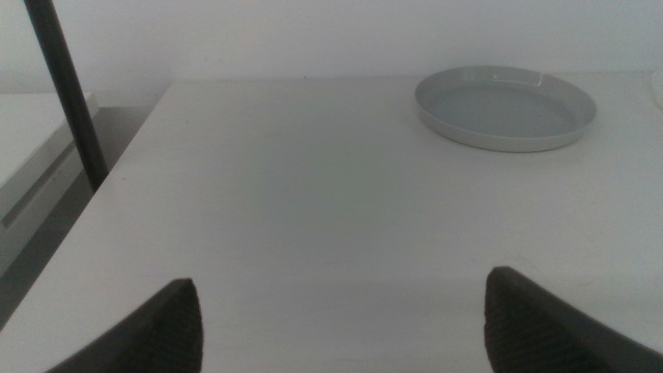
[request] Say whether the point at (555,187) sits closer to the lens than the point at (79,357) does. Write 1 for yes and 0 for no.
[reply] 0
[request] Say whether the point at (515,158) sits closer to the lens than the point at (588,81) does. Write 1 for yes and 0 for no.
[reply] 1
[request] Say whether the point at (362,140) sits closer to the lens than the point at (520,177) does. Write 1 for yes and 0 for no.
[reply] 0
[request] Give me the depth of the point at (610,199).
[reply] 390 millimeters
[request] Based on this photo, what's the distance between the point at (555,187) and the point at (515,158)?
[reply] 54 millimeters
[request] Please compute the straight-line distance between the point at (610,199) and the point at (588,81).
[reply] 273 millimeters
